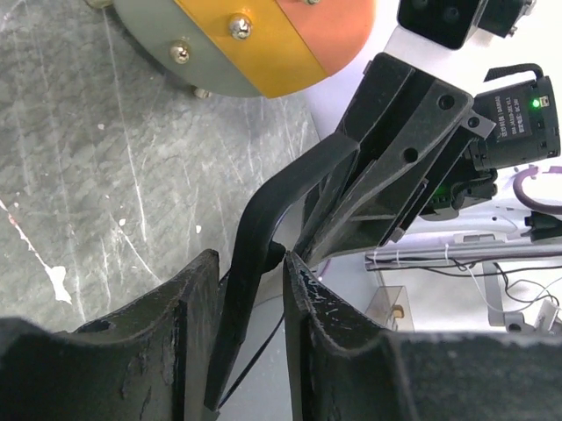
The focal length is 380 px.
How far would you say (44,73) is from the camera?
319mm

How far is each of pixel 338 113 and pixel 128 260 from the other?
1.934 ft

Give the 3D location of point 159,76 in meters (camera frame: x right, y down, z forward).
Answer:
(-0.142, -0.156, 0.436)

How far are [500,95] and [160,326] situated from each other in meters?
0.274

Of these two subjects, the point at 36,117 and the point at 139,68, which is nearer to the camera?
the point at 36,117

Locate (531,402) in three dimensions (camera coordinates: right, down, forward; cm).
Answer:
(2.1, 1.6, 3.2)

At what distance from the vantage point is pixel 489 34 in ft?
0.676

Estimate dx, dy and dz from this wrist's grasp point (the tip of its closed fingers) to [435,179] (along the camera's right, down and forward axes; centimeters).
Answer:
(10.3, -3.7, 7.8)

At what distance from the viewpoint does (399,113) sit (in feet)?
0.701

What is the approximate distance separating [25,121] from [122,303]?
0.181m

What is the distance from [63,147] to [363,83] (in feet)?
0.868

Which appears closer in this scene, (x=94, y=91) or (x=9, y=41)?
(x=9, y=41)

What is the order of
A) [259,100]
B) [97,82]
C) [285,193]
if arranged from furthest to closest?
[259,100], [97,82], [285,193]

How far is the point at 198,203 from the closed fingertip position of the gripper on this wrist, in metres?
0.330

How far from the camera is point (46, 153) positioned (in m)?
0.313

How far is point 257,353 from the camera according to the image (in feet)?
1.697

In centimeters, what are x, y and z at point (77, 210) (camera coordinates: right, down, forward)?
(-18.1, 0.0, 32.9)

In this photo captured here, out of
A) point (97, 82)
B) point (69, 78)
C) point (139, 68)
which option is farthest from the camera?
point (139, 68)

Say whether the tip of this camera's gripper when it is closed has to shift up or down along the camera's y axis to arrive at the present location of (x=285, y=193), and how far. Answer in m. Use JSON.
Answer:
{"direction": "up", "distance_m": 0.025}

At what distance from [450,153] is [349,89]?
60.8 centimetres

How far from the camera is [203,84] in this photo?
43.7cm

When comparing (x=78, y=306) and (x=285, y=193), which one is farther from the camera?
(x=78, y=306)

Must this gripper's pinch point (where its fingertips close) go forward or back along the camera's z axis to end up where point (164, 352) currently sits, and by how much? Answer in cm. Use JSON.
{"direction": "back", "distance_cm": 7.9}

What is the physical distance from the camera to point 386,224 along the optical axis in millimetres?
230

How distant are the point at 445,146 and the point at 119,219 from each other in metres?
0.295

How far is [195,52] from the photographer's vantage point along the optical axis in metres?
0.391

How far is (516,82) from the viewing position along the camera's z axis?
28.0 cm
